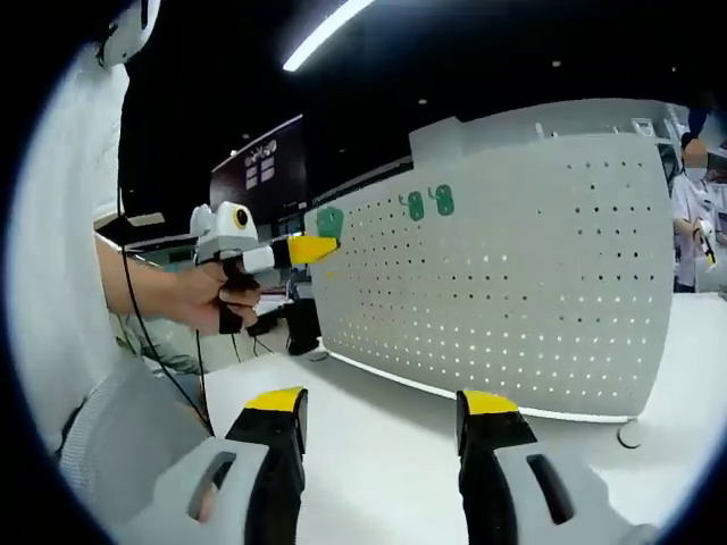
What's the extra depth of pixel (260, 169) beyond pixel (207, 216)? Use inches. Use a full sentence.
Depth-wise, pixel (260, 169) exceeds pixel (207, 216) by 20.7 inches.
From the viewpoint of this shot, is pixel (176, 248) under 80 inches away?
Nope
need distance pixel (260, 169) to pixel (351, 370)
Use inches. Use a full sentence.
The Euclidean distance from pixel (260, 169) to pixel (351, 370) measures 30.1 inches.
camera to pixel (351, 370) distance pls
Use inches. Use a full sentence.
Seen from the camera, pixel (351, 370) lies at a depth of 20.3 inches.
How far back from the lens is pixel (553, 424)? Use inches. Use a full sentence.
From the lens, pixel (553, 424) is about 8.8 inches away.
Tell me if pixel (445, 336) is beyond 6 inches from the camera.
Yep
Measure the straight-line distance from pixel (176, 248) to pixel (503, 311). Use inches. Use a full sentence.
The distance of pixel (176, 248) from pixel (503, 311) is about 272.2 inches.
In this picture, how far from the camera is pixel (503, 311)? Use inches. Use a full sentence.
Looking through the camera, pixel (503, 311) is about 11.2 inches away.
